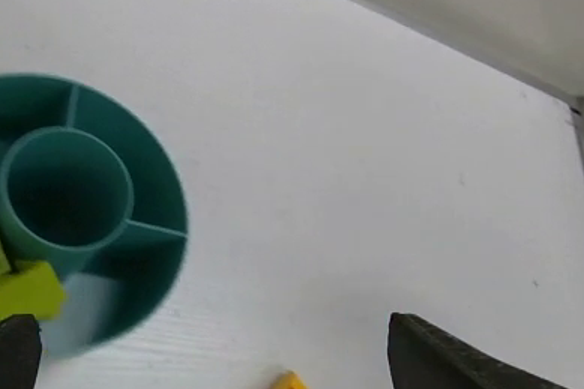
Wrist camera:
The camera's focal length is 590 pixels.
- claw tip to the teal dish at (140, 150) distance: 21.3 centimeters
